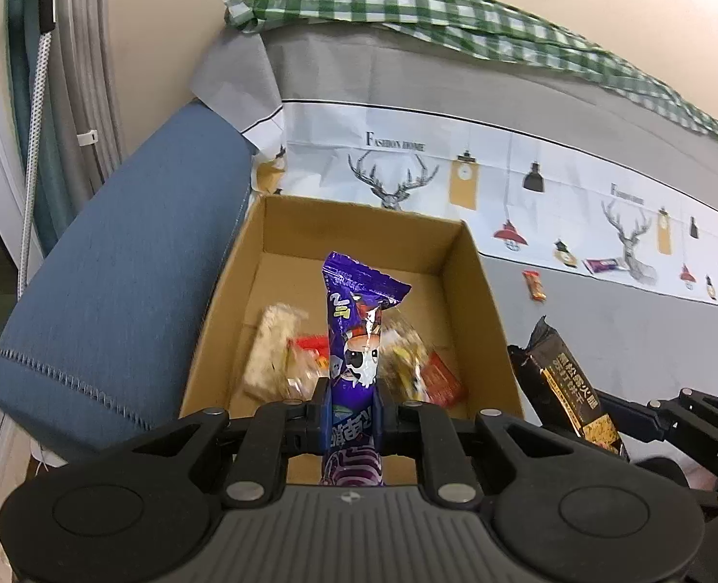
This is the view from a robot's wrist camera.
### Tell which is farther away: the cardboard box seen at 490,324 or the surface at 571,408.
The cardboard box seen at 490,324.

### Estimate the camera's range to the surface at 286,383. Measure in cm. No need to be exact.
31 centimeters.

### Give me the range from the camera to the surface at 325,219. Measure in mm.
465 millimeters.

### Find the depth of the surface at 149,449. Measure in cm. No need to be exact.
7 centimeters.

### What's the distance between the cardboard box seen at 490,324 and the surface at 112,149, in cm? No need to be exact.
101 centimeters.

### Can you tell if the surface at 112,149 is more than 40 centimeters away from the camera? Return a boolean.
True

